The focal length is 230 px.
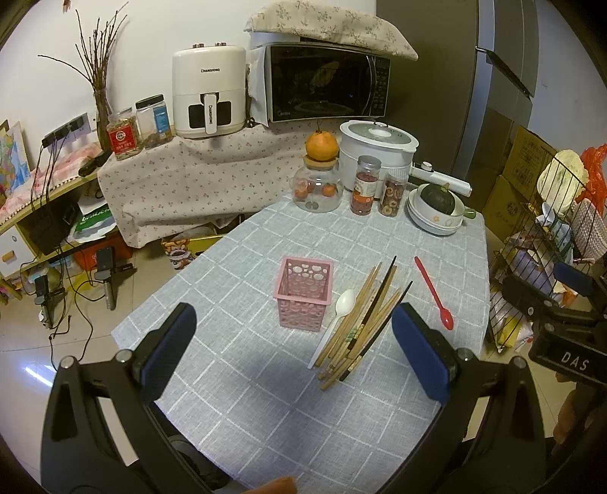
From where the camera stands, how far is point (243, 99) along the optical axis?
24.85 inches

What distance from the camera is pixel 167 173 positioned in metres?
0.62

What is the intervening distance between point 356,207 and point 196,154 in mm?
490

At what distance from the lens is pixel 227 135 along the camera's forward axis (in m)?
0.65

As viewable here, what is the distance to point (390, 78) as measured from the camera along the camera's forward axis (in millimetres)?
795

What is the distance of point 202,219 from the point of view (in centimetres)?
73.8

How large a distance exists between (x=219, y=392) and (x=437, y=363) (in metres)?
0.33

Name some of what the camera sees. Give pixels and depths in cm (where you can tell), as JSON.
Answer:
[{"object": "pink holder", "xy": [304, 293]}, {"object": "white air fryer", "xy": [208, 97], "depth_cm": 50.2}, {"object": "black microwave", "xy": [326, 84], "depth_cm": 59.3}, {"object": "red label", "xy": [121, 135], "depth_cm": 49.4}, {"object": "blue label", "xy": [162, 118], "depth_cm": 54.8}, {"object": "red spoon", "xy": [434, 293], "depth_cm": 41.0}]

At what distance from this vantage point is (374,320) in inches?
14.59

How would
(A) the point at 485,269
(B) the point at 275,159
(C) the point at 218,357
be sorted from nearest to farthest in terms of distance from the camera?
1. (C) the point at 218,357
2. (A) the point at 485,269
3. (B) the point at 275,159

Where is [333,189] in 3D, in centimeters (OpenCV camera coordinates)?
(10.1, -12.6, 57.0)

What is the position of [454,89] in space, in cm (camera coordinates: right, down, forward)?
(58.3, -54.4, 55.9)

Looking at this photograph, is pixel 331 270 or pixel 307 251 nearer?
pixel 331 270

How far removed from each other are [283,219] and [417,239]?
0.34m

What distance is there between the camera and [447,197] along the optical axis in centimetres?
48.9

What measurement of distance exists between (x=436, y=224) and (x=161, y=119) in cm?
81.6

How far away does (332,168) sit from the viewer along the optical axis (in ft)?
1.81

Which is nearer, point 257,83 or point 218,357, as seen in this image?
point 218,357
